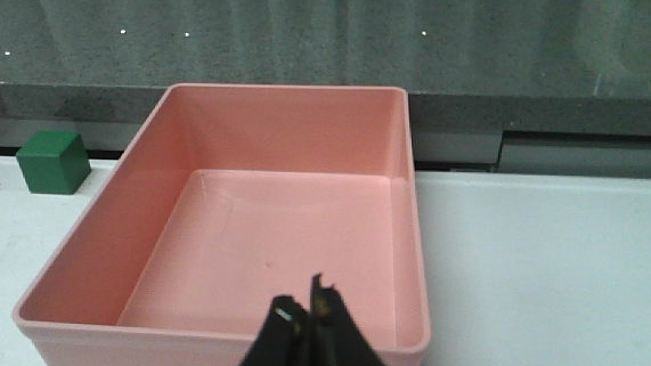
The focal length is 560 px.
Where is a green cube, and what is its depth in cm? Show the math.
Position in the image: (54, 159)
Edges: (53, 131), (53, 193)
Size in pixels = 193 - 131 = 62 px
Physical size ~ 6.6 cm
Depth = focal length * physical size / size in pixels = 560 * 6.6 / 62 = 59.6 cm
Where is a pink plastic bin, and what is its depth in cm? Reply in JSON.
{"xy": [246, 190], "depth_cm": 58.5}
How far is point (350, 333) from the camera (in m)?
0.094
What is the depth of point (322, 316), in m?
0.101
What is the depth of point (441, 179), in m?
0.597
